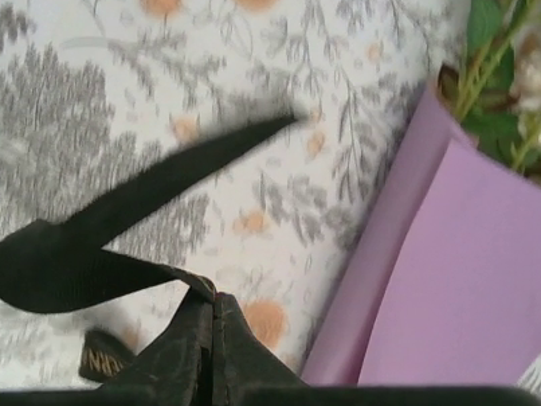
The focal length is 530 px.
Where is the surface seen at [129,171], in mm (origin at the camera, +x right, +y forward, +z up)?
(-77, 280, 17)

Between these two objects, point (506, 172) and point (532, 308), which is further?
point (532, 308)

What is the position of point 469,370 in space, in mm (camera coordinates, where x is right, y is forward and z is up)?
(157, 431, -134)

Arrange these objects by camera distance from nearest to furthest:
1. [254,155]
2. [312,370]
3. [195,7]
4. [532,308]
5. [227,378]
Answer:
[227,378] → [195,7] → [254,155] → [312,370] → [532,308]

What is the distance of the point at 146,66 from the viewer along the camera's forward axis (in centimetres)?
27.1

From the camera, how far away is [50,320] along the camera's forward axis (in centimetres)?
27.8

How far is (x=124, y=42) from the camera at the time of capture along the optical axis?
26.2 centimetres

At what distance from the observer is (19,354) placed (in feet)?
0.896

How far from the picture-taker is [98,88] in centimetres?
26.1

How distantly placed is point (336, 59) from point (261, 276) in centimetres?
14.3

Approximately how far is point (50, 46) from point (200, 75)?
0.263ft

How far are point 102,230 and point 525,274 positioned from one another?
327mm

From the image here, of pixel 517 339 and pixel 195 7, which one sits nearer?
pixel 195 7

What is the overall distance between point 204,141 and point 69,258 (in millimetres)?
99

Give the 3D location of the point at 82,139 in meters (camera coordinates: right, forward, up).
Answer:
(-0.097, 0.263, 0.033)

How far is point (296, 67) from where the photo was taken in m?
0.318

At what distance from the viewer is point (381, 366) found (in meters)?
0.348

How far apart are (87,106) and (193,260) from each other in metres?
0.110

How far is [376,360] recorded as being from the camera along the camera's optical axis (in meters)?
0.343

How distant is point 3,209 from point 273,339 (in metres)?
0.200

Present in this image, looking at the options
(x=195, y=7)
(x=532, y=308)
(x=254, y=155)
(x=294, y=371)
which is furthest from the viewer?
(x=532, y=308)

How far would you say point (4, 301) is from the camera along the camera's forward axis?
26.0 centimetres

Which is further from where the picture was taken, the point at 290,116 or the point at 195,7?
the point at 290,116
